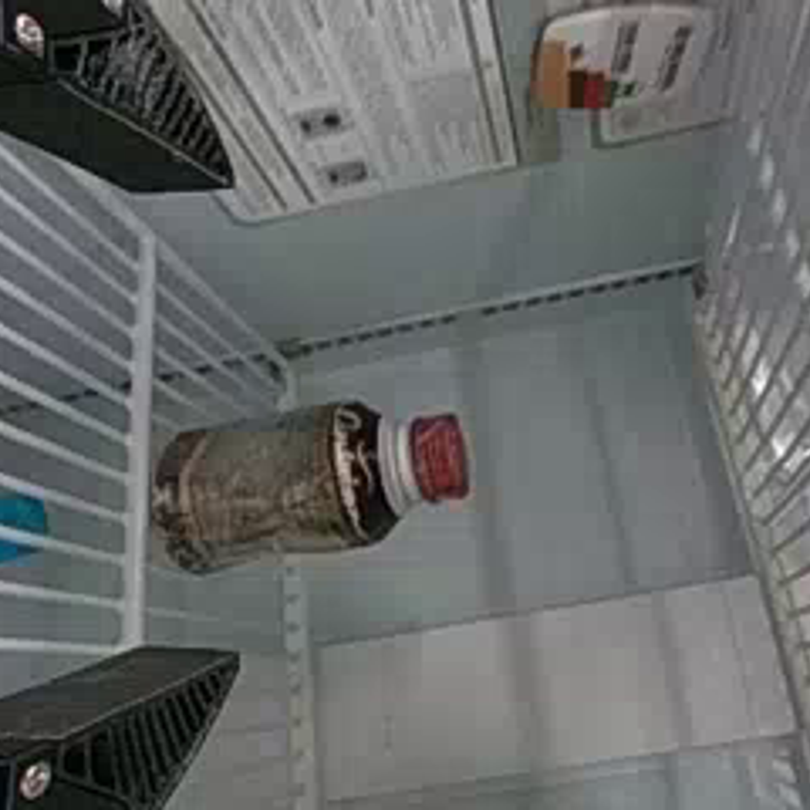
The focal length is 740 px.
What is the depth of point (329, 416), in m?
0.305
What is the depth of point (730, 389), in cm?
43.2
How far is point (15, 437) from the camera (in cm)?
24.3
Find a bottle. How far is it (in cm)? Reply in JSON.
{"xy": [281, 484], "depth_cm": 29.2}
